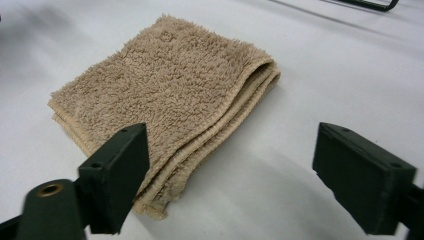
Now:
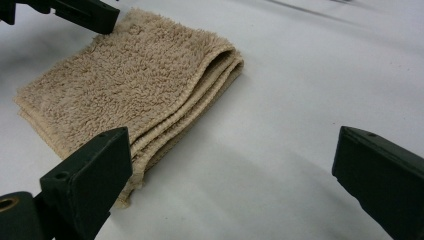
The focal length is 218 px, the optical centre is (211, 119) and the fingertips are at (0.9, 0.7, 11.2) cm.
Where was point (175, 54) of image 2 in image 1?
[210, 64]
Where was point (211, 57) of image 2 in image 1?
[251, 70]
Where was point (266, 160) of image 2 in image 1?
[301, 174]
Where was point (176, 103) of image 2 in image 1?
[215, 115]
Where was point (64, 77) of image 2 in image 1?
[97, 83]
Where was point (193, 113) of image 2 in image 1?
[231, 126]
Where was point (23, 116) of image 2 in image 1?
[57, 121]
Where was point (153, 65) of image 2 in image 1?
[188, 74]
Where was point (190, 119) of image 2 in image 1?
[229, 132]
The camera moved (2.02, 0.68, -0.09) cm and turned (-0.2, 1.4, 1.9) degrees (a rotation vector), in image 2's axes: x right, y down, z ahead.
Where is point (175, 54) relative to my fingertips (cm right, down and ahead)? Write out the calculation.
Same point in image 1: (210, 64)
Lens distortion: small
Without the rotation = (210, 64) rotated by (0.2, -1.4, -1.9) degrees = (203, 63)
Shift in x = 203 - 175 = 28 px
Pixels from centre = 203 - 211 = -8 px
Depth = (focal length * move right - pixels from centre * move ahead) / shift = (218 * 2.02 - (-8) * (-0.09)) / 28 = (440.36 - 0.72) / 28 = 439.64 / 28 = 15.7 cm
Right of the camera = (x - centre x) * depth / focal length = (175 - 211) * 15.7 / 218 = -2.6 cm
Down from the camera = (y - centre y) * depth / focal length = (54 - 119) * 15.7 / 218 = -4.7 cm
From the fingertips = (right, down, depth) - fingertips = (-2.6, -4.7, 15.7) - (0.9, 0.7, 11.2) = (-3.5, -5.4, 4.5) cm
Is that point where the fingertips would close? no
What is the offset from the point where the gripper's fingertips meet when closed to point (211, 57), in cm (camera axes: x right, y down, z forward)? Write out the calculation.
Same point in image 1: (251, 70)
Lens distortion: small
Without the rotation = (251, 70) rotated by (0.2, -1.4, -1.9) degrees = (244, 68)
Shift in x = 244 - 211 = 33 px
Pixels from centre = 244 - 211 = 33 px
Depth = (focal length * move right - pixels from centre * move ahead) / shift = (218 * 2.02 - 33 * (-0.09)) / 33 = (440.36 - (-2.97)) / 33 = 443.33 / 33 = 13.4 cm
Right of the camera = (x - centre x) * depth / focal length = (211 - 211) * 13.4 / 218 = 0.0 cm
Down from the camera = (y - centre y) * depth / focal length = (57 - 119) * 13.4 / 218 = -3.8 cm
From the fingertips = (right, down, depth) - fingertips = (0.0, -3.8, 13.4) - (0.9, 0.7, 11.2) = (-0.9, -4.5, 2.2) cm
Is that point where the fingertips would close? no
